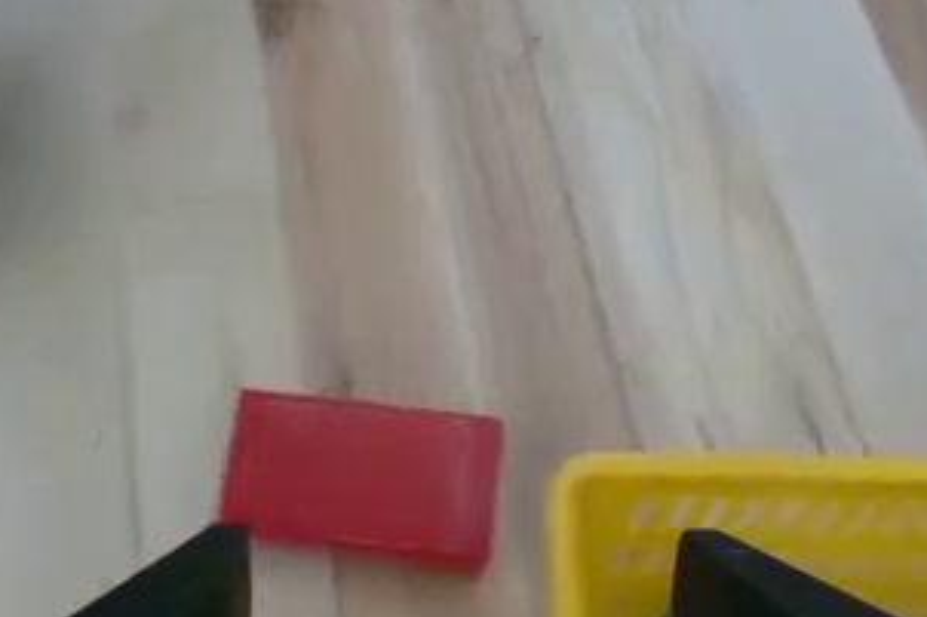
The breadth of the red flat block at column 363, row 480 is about 35 millimeters.
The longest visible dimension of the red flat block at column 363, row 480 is 62 millimeters.
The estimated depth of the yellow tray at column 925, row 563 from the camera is 206 millimeters.
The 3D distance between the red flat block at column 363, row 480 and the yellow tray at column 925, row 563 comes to 120 millimeters.
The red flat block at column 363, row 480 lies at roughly 225 millimeters from the camera.
